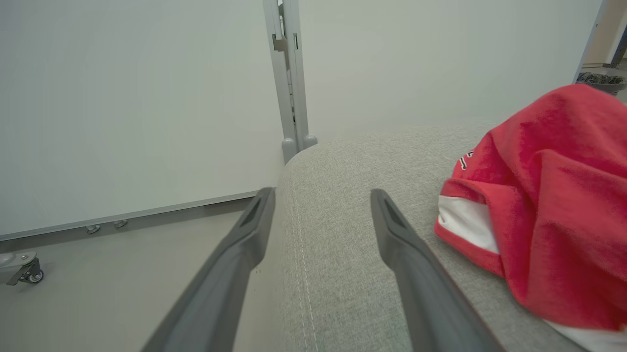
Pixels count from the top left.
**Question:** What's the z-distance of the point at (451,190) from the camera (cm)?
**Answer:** about 16.4 centimetres

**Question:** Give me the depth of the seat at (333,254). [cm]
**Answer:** about 19.1 centimetres

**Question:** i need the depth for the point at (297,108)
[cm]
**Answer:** about 66.4 centimetres

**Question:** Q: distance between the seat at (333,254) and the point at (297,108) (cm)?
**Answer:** about 53.8 centimetres

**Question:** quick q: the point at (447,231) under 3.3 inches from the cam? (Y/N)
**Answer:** N

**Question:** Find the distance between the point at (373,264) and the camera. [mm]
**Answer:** about 171 millimetres

